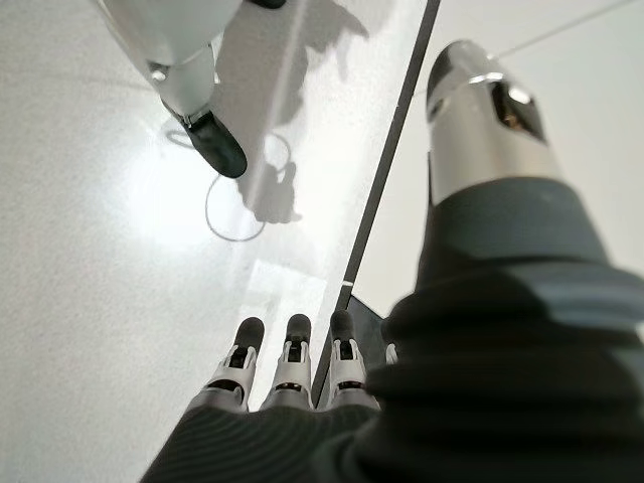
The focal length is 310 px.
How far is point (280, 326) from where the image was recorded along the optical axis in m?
0.595
